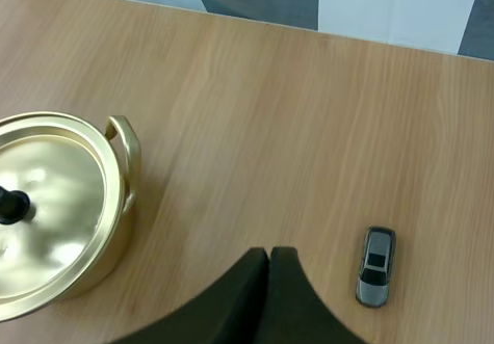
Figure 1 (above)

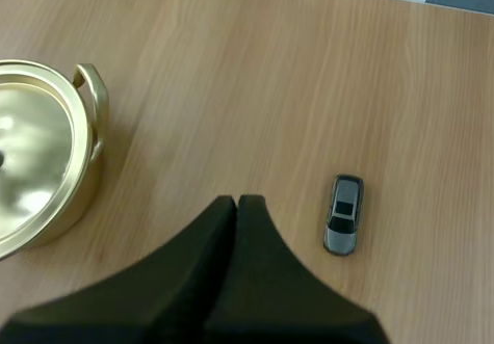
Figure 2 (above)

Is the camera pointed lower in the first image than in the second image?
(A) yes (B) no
B
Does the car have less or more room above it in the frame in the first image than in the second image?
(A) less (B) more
B
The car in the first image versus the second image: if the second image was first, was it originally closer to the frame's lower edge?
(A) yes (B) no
B
